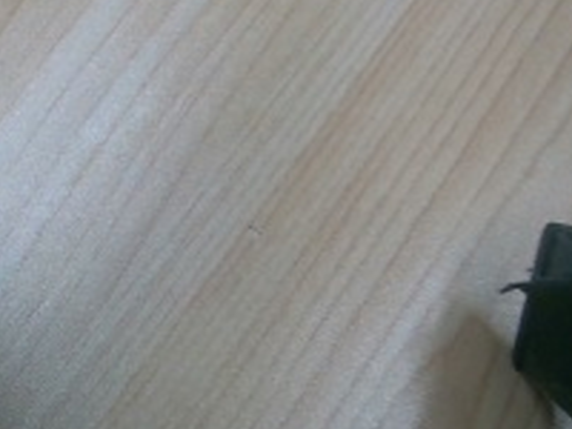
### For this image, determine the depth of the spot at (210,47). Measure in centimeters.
It's roughly 12.2 cm from the lens.

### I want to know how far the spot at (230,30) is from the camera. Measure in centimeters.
12.4 cm.

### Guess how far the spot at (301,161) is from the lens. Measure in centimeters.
Looks like 11.3 cm.

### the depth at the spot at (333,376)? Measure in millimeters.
It's 97 mm away.

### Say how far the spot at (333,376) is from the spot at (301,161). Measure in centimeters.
I get 3.8 cm.

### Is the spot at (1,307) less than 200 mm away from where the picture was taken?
yes

